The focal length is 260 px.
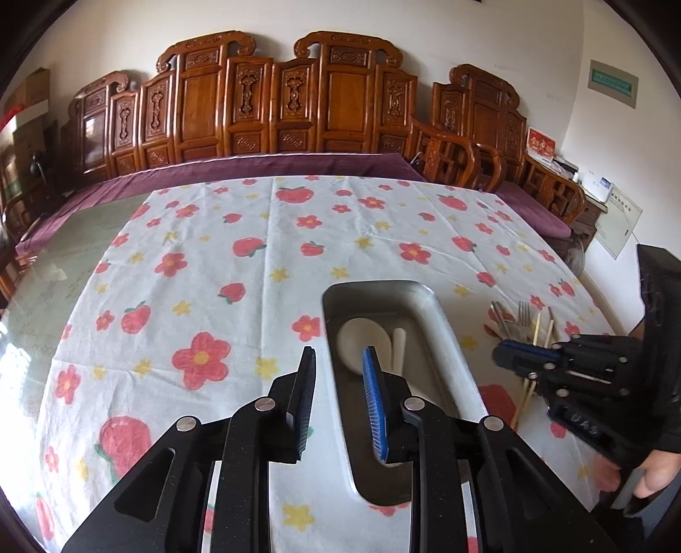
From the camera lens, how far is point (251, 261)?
35.9cm

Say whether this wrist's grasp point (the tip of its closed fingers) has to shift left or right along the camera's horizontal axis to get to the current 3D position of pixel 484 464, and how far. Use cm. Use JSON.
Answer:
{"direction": "right", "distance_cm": 4.2}

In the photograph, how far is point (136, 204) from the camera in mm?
473

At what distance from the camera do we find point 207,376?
0.232 m

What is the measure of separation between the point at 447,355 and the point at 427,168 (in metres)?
0.986

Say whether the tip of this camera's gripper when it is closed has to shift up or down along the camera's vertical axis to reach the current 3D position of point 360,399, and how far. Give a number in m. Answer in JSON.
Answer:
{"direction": "down", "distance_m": 0.071}

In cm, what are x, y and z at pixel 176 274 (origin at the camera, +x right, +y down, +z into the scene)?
(-23.6, -2.2, 32.5)

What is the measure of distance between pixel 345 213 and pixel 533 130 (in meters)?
1.660

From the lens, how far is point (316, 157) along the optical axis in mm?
1029

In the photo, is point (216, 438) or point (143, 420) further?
point (143, 420)

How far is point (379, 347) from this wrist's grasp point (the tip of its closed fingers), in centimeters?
12.9

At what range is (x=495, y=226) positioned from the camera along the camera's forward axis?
53.1 centimetres

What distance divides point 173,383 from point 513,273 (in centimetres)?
54.4

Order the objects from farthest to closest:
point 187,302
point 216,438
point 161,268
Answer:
1. point 161,268
2. point 187,302
3. point 216,438

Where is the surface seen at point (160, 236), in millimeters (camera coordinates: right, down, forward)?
(-326, -97, 386)

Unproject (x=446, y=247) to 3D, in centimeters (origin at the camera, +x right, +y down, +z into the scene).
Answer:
(18.9, -7.4, 43.5)

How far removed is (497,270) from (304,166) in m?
0.805

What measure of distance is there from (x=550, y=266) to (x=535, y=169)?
3.849 feet

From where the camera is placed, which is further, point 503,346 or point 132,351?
point 132,351

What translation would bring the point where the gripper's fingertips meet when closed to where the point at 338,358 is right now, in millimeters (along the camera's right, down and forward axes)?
(-2, 37, 133)

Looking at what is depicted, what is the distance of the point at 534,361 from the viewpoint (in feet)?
0.461

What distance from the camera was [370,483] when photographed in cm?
17.7

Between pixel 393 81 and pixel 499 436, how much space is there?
1.402m

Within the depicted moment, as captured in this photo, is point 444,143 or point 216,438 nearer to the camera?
point 216,438

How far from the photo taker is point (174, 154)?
3.179 feet

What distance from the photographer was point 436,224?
1.607 feet

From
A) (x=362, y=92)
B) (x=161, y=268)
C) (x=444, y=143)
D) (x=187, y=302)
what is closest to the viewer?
(x=187, y=302)
